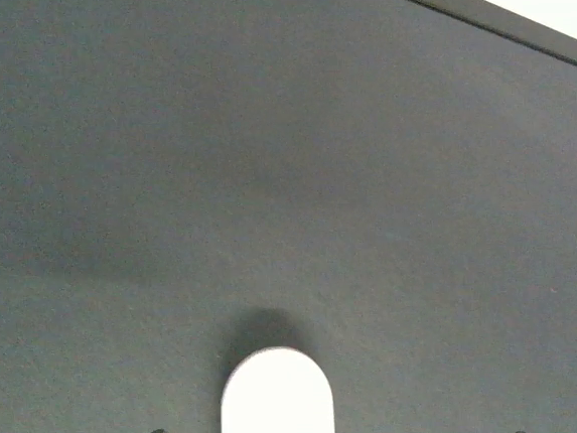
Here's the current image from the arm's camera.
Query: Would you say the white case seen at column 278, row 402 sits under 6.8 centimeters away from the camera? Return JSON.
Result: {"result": false}
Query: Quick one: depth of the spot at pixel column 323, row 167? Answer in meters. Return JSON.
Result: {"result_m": 0.192}
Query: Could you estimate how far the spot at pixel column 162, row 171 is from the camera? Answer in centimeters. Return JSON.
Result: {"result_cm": 17.4}
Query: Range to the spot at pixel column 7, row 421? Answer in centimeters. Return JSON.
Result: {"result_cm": 14.8}
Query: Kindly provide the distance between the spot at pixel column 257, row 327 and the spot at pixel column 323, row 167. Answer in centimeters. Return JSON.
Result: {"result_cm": 7.3}
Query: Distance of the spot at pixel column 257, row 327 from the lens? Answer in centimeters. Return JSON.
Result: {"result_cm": 17.3}
